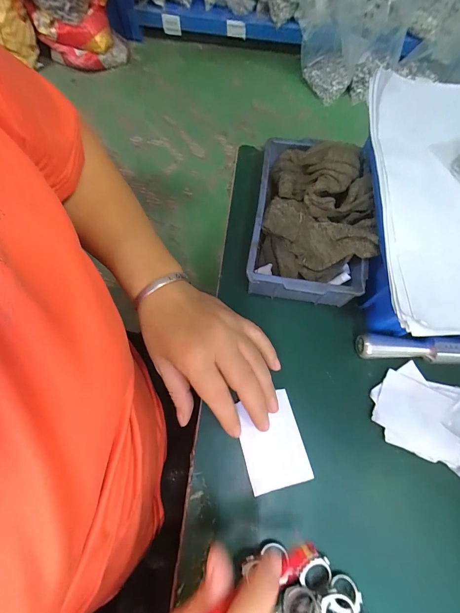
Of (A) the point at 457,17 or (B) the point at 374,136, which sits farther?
(A) the point at 457,17

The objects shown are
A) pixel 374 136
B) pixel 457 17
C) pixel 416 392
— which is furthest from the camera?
pixel 457 17

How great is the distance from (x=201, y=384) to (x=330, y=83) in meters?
1.466

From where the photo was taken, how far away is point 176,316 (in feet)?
0.802

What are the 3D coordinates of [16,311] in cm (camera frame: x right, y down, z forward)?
(-10.3, 0.2, 14.9)

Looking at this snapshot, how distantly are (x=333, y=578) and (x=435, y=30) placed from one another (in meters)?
1.591

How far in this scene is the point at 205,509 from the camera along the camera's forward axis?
242 millimetres

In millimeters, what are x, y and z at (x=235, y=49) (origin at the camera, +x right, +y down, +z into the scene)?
(30, -1355, 1630)

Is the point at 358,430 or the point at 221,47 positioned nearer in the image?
the point at 358,430

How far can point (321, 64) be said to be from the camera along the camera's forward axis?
4.110 feet

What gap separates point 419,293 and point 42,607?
0.278 metres

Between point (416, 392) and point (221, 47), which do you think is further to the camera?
point (221, 47)

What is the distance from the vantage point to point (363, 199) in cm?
25.0

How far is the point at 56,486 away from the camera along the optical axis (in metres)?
0.169

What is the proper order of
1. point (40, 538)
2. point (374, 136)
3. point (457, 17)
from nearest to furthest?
point (40, 538) → point (374, 136) → point (457, 17)

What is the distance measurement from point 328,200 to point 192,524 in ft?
0.930

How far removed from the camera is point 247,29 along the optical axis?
1456mm

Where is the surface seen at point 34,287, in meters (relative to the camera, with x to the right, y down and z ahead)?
(-0.099, -0.010, 0.157)

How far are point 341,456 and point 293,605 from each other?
10.5cm

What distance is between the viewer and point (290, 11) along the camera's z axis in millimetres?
1198

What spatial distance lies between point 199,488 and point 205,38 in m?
2.134

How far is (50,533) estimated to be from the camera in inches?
6.46

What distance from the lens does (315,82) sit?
1.264m
